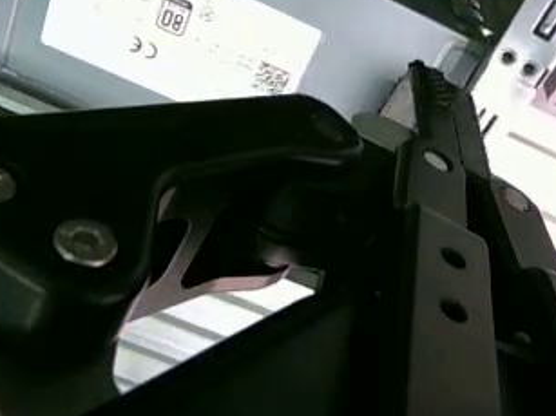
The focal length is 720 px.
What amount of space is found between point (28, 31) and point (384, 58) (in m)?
0.11

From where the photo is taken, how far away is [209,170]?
96mm

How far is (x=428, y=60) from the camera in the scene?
211 mm

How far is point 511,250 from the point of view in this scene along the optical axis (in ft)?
0.35

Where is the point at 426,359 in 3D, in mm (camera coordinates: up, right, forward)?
(-15, 15, 73)

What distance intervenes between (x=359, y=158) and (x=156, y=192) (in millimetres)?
40

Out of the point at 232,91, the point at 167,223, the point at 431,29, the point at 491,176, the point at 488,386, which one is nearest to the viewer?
the point at 488,386

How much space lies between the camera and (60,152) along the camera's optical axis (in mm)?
88

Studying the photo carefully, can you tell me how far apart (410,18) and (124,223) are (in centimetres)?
14.6

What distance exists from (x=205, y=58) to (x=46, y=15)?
0.05 meters

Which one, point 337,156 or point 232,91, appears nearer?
point 337,156

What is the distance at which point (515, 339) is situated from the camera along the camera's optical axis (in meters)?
0.10

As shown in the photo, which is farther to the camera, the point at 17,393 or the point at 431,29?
the point at 431,29

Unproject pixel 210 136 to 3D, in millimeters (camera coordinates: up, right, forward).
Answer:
(10, -9, 101)

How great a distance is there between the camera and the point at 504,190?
0.12m

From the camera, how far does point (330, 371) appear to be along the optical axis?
78mm

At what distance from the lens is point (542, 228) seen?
0.12 meters

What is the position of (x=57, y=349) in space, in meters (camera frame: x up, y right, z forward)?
(-0.014, -0.022, 0.077)

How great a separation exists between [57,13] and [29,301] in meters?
0.17

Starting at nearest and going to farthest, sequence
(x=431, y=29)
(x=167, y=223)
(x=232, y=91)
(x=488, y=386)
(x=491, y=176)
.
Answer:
(x=488, y=386)
(x=167, y=223)
(x=491, y=176)
(x=431, y=29)
(x=232, y=91)

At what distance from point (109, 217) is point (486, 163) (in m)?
0.07

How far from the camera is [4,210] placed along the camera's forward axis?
0.08 m

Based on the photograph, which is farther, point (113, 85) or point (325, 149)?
point (113, 85)
